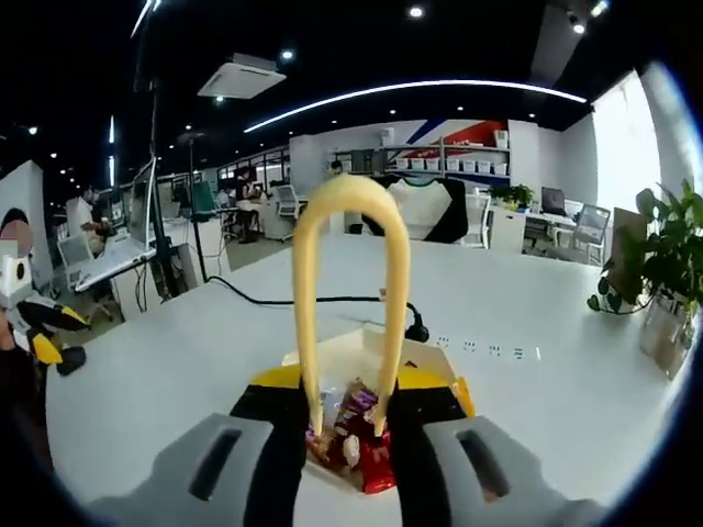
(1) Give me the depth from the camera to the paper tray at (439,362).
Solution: The z-distance from the camera to the paper tray at (439,362) is 0.24 meters.
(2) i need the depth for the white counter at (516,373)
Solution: The z-distance from the camera to the white counter at (516,373) is 0.22 meters.
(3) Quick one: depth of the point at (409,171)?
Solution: The z-distance from the camera to the point at (409,171) is 4.40 meters.
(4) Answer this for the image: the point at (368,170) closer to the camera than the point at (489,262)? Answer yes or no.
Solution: no
